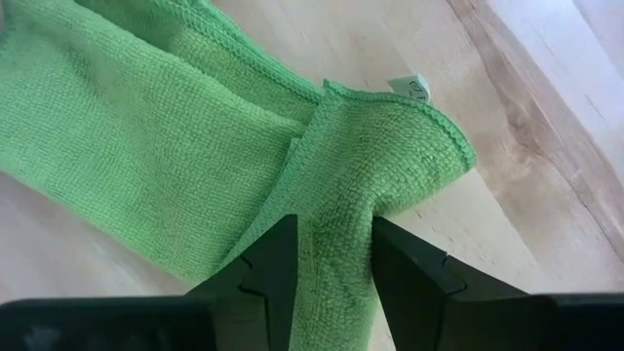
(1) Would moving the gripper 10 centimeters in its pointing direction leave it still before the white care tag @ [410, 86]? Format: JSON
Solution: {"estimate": false}
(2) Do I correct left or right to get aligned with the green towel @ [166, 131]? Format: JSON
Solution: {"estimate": "left"}
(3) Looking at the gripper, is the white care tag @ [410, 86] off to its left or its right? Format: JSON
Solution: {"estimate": "right"}
